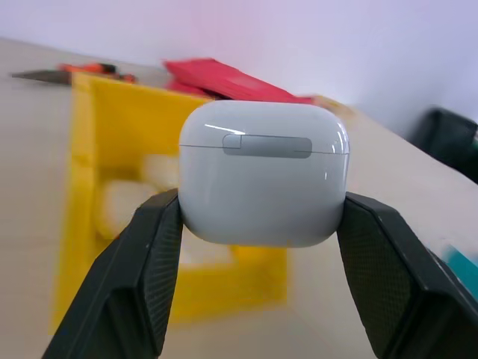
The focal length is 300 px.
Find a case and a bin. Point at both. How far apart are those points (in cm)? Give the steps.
Case: at (265, 171), depth: about 8.5 cm
Bin: at (82, 187), depth: about 14.4 cm
Gap across the image: about 8.4 cm
Depth gap = 14.4 - 8.5 = 5.9 cm
Distance = sqrt(gap across the image^2 + depth gap^2) = sqrt(8.4^2 + 5.9^2) = 10.3 cm
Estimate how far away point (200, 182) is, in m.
0.086
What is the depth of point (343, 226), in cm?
9.1
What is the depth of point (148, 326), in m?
0.063
